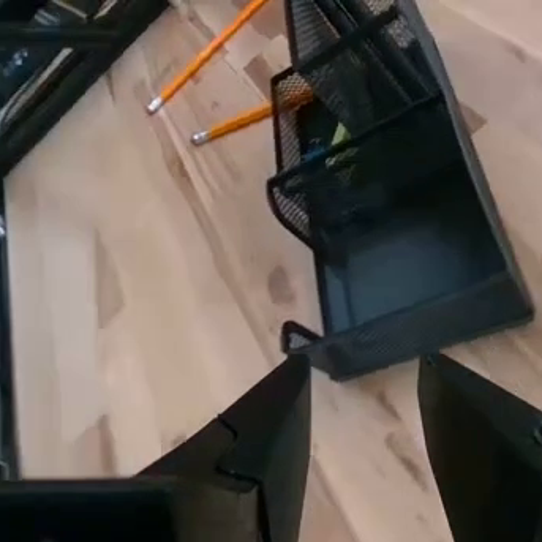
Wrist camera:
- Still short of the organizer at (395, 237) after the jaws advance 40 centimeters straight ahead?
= No
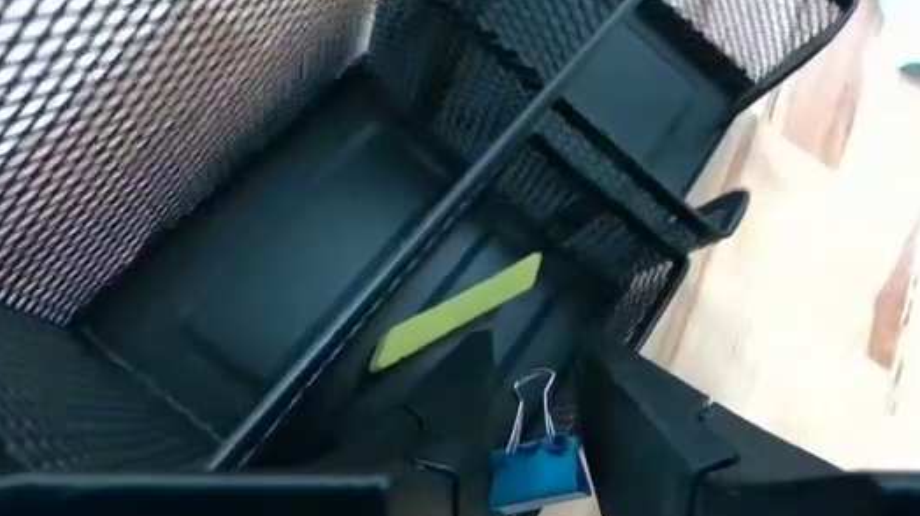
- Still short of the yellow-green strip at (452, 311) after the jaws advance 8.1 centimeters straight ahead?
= No
